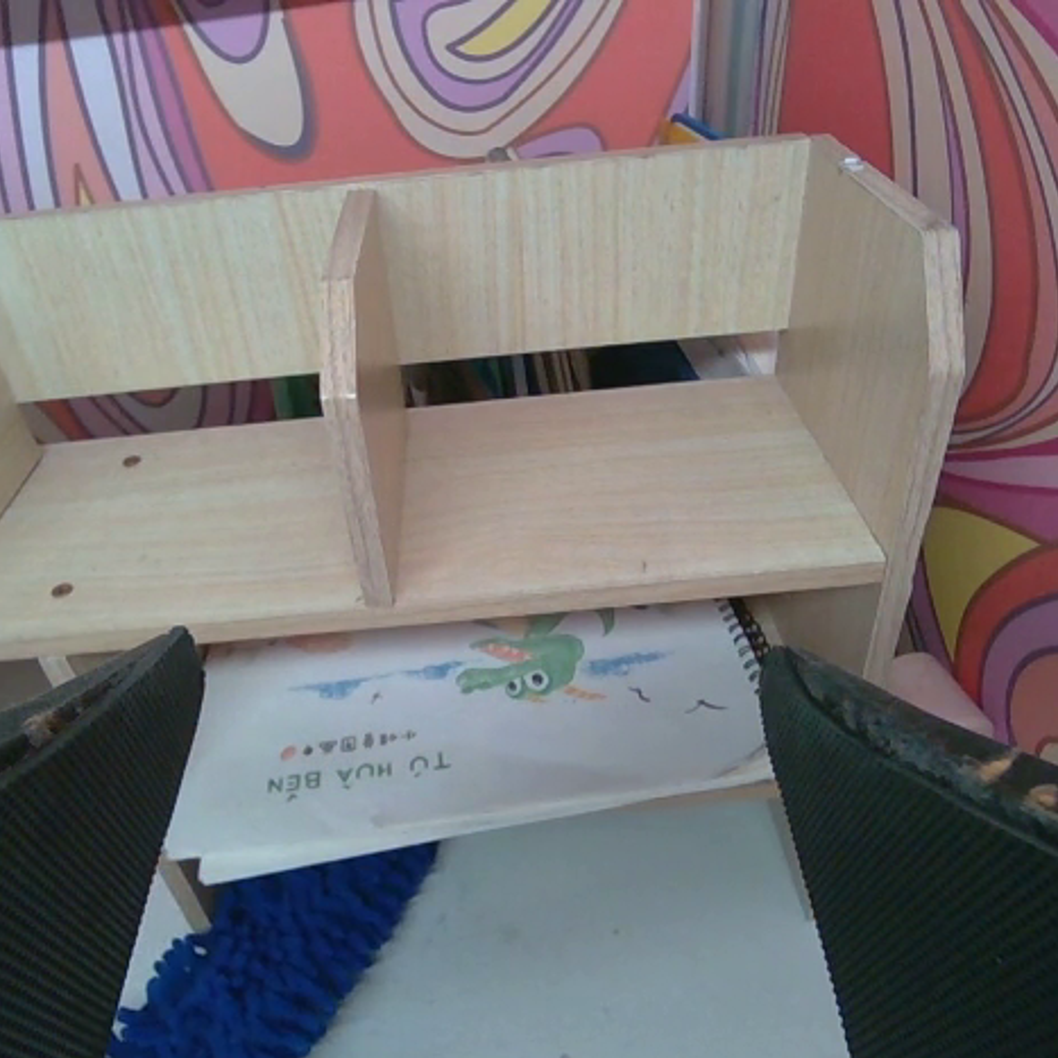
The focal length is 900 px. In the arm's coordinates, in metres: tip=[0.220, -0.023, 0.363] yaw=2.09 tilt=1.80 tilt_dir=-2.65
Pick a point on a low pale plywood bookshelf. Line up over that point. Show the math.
Low pale plywood bookshelf: pixel (560, 485)
Where the gripper would land: (524, 990)
Offset right in the picture ≈ 0.020 m
Offset up in the picture ≈ 0.211 m
Picture right, in the arm's axes = (cos(yaw), sin(yaw)) = (cos(2.09), sin(2.09)) = (-0.496, 0.868)
Picture up, in the arm's axes = (-sin(yaw), cos(yaw)) = (-0.868, -0.496)
Move = offset right · picture right + offset up · picture up = 0.020 · (-0.496, 0.868) + 0.211 · (-0.868, -0.496) = (-0.193, -0.087) m
Target = tip + move = (0.220, -0.023) + (-0.193, -0.087) = (0.027, -0.110) m
Distance to move = √((-0.193)² + (-0.087)²) = 0.212 m
Lined up to begin with (within 0.02 m)? 0.212 ≥ 0.02, so no
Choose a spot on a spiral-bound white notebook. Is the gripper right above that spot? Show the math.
Spiral-bound white notebook: pixel (492, 712)
Where the gripper would land: (524, 990)
Offset right in the picture ≈ -0.019 m
Offset up in the picture ≈ 0.189 m
Picture right, in the arm's axes = (cos(yaw), sin(yaw)) = (cos(2.09), sin(2.09)) = (-0.496, 0.868)
Picture up, in the arm's axes = (-sin(yaw), cos(yaw)) = (-0.868, -0.496)
Move = offset right · picture right + offset up · picture up = -0.019 · (-0.496, 0.868) + 0.189 · (-0.868, -0.496) = (-0.155, -0.110) m
Target = tip + move = (0.220, -0.023) + (-0.155, -0.110) = (0.065, -0.133) m
Distance to move = √((-0.155)² + (-0.110)²) = 0.190 m
Lined up (within 0.02 m)? 0.190 ≥ 0.02, so no
